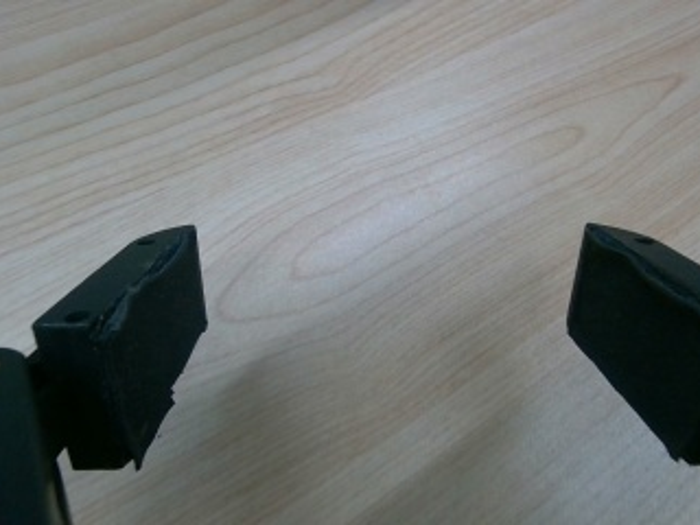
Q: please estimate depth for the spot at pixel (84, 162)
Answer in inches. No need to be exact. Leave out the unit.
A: 6
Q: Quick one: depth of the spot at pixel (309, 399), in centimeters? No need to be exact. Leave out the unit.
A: 11
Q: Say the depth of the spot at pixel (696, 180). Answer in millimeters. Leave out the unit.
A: 144
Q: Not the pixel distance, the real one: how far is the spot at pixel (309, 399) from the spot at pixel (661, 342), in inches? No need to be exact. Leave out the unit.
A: 3
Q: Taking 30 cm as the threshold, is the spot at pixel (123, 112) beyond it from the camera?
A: No
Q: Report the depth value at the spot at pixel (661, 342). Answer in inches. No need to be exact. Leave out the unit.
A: 3
